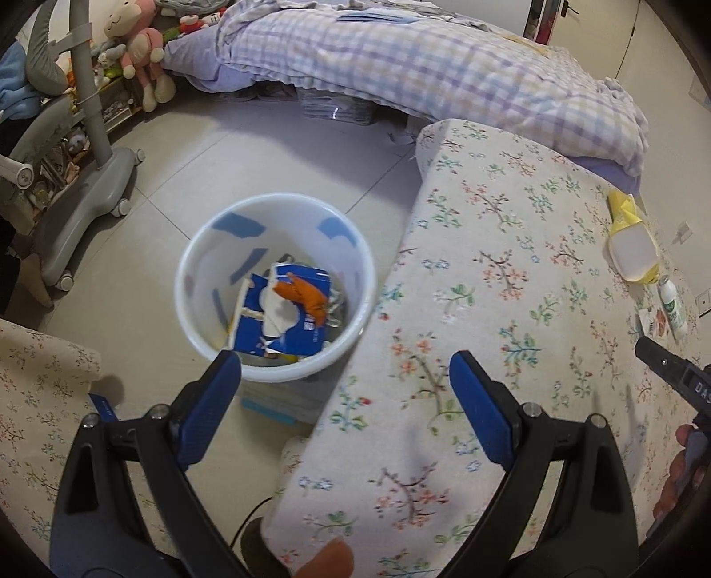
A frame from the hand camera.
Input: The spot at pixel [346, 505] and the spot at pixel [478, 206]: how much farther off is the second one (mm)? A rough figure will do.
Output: Approximately 124 mm.
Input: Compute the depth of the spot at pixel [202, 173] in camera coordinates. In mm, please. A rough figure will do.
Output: Approximately 735 mm.
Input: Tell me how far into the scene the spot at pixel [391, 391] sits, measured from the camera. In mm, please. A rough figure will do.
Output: Approximately 180 mm.
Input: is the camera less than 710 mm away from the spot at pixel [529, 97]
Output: Yes.
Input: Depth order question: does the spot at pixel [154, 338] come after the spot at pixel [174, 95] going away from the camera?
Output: No.
